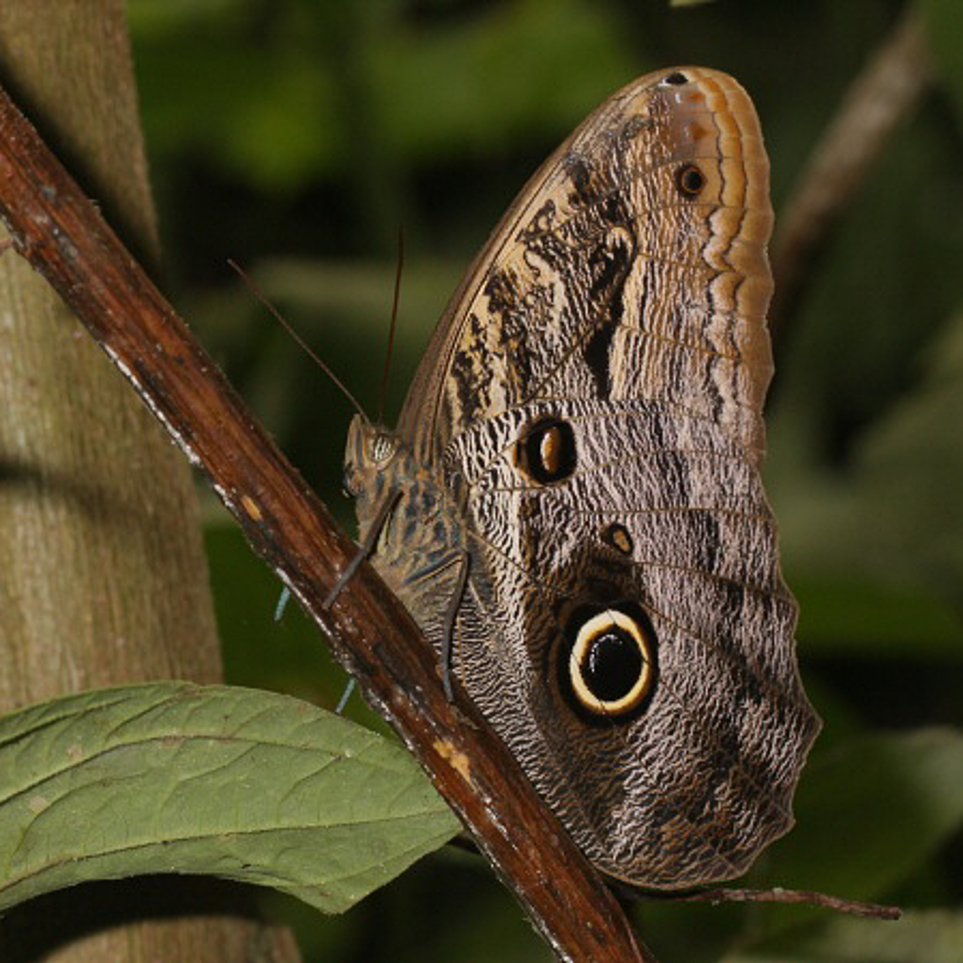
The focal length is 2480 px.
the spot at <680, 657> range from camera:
25.2 centimetres.
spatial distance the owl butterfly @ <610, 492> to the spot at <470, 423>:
1.6 centimetres.
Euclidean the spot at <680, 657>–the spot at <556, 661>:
1.3 centimetres.
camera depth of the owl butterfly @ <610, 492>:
25.6 centimetres.
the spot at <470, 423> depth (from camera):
25.8 centimetres.
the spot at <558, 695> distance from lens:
25.1 centimetres.
